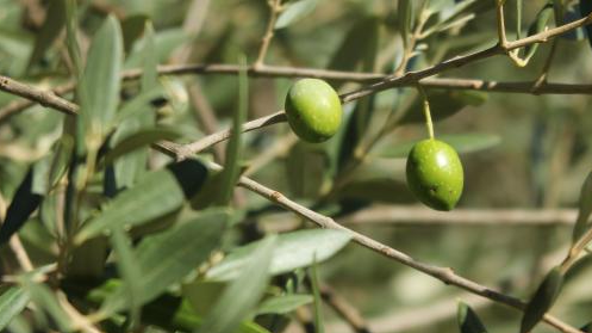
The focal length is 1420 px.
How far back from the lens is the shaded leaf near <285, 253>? 372 millimetres
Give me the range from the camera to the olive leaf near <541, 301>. 394 millimetres
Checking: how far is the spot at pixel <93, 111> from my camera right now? 359 millimetres
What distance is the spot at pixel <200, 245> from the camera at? 349 millimetres
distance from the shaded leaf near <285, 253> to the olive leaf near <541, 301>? 75 millimetres
